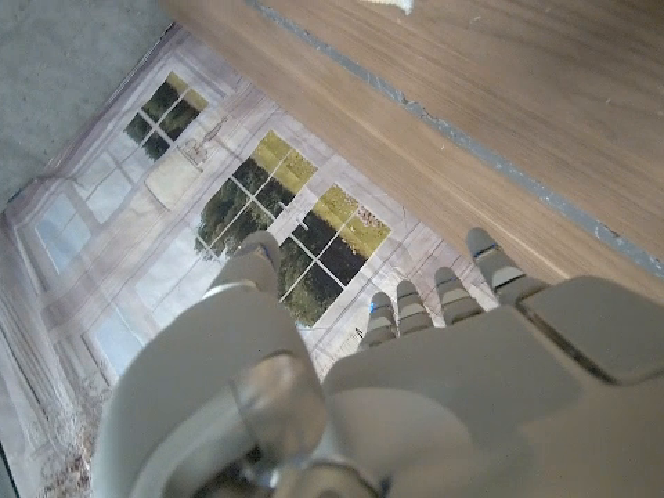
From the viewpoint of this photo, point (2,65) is 726 millimeters away.
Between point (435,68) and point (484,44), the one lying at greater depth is point (435,68).
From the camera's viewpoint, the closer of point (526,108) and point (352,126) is point (526,108).
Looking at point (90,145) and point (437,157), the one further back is point (90,145).
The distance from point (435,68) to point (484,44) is 51 millimeters.
